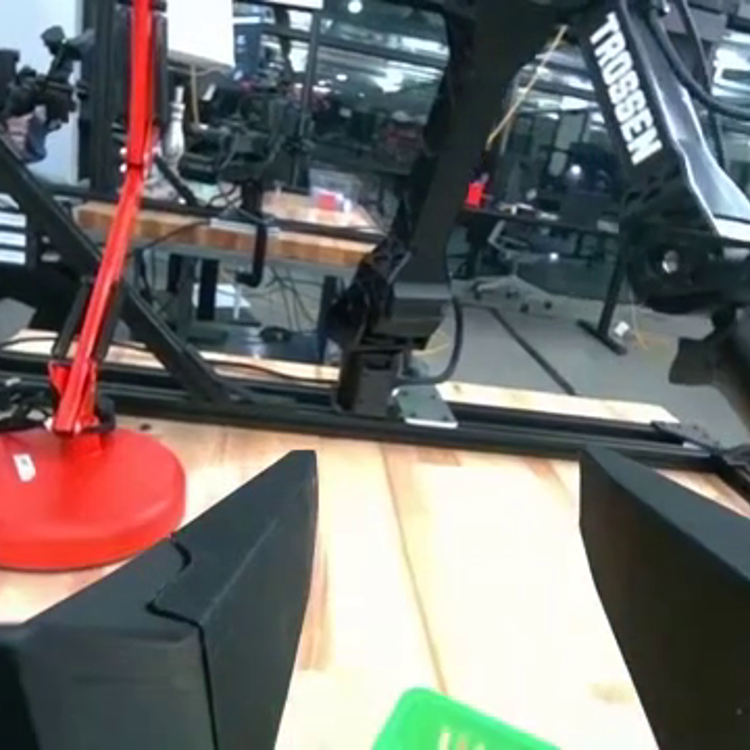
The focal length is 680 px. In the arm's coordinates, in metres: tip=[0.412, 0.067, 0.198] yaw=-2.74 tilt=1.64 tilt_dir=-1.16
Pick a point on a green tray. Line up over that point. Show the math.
Green tray: at (432, 721)
Going straight down, the gripper lands: below the picture
Error right in the picture ~ 0.024 m
Error up in the picture ~ 0.118 m
Picture right, in the arm's axes = (cos(yaw), sin(yaw)) = (cos(-2.74), sin(-2.74)) = (-0.920, -0.391)
Picture up, in the arm's axes = (-sin(yaw), cos(yaw)) = (0.391, -0.920)
Move = error right * picture right + error up * picture up = 0.024 * (-0.920, -0.391) + 0.118 * (0.391, -0.920) = (0.024, -0.118) m
Target = tip + move = (0.412, 0.067) + (0.024, -0.118) = (0.436, -0.051) m
Distance to move = sqrt(0.024**2 + (-0.118)**2) = 0.120 m
Already lined up (within 0.02 m)? 0.120 >= 0.02, so no
